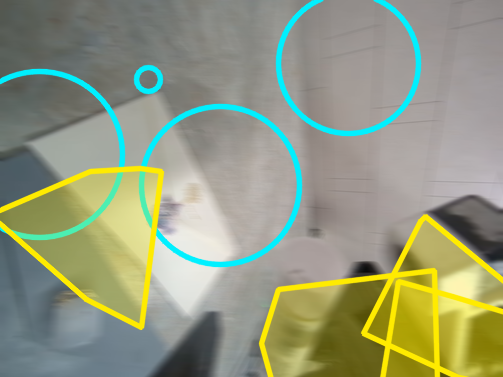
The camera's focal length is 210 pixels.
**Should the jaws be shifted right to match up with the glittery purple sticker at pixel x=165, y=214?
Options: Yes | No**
No

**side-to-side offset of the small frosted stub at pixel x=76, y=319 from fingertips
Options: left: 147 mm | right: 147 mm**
left: 147 mm

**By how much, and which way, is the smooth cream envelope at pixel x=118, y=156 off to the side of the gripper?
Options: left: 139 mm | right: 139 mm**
left: 139 mm

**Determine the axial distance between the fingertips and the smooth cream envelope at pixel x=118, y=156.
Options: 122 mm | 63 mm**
122 mm

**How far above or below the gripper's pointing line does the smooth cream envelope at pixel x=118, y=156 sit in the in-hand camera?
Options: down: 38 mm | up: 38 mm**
up: 38 mm

